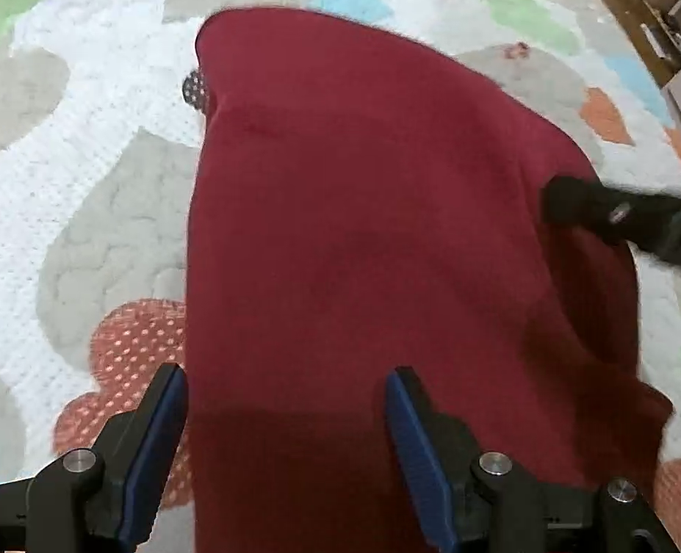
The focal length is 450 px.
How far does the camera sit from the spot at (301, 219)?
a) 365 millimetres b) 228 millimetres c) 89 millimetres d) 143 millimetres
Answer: d) 143 millimetres
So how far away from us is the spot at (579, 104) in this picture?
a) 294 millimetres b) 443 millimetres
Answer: a) 294 millimetres
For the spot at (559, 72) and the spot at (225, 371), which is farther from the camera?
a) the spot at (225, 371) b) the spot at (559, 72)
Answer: b) the spot at (559, 72)
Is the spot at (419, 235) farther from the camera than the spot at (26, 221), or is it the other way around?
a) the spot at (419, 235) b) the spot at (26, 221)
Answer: b) the spot at (26, 221)
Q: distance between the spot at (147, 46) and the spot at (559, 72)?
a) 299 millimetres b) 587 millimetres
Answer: a) 299 millimetres
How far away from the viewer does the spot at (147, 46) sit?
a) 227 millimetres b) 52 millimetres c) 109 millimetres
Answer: a) 227 millimetres
